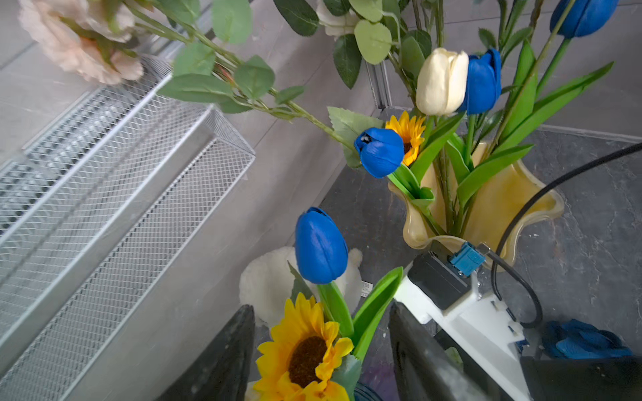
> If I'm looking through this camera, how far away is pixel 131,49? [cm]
21.0 centimetres
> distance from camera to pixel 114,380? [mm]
378 millimetres
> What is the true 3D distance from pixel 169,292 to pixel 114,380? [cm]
15.2 centimetres
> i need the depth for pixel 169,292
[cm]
40.2 centimetres
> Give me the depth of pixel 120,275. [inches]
10.9 inches
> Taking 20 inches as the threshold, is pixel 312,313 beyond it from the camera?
no
